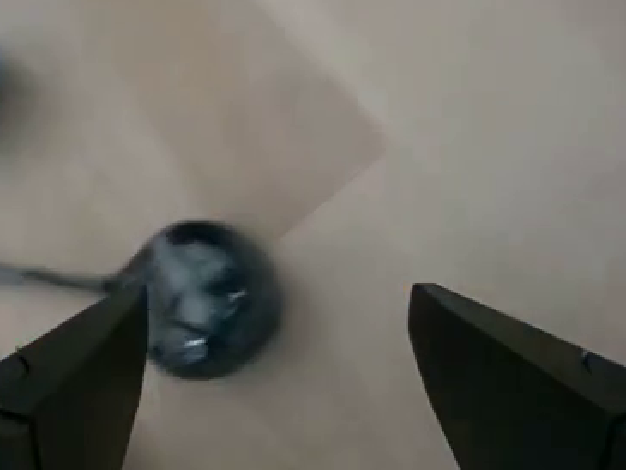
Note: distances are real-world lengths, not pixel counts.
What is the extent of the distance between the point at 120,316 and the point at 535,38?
0.365ft

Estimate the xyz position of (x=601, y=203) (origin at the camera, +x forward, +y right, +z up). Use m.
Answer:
(0.124, 0.058, 0.007)

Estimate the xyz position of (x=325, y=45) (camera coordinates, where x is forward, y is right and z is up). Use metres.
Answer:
(0.148, 0.003, 0.051)

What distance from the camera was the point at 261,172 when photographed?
0.146 metres

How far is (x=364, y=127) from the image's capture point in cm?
14.1

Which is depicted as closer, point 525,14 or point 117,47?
point 525,14

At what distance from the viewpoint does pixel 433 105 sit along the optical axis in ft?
0.450

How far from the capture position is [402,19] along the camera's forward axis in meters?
0.144

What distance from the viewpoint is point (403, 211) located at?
0.441ft

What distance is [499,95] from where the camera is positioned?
0.134 metres

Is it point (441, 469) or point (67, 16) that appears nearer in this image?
point (441, 469)

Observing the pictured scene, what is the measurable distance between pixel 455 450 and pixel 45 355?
0.218 feet

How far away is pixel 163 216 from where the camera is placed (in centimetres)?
15.2

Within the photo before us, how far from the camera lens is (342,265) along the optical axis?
0.446 feet

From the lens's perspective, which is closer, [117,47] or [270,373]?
[270,373]

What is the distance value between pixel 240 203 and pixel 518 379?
86mm

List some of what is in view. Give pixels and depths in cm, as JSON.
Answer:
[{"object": "metal spoon bowl", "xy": [208, 297], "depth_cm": 12.6}]

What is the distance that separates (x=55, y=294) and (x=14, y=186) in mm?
42
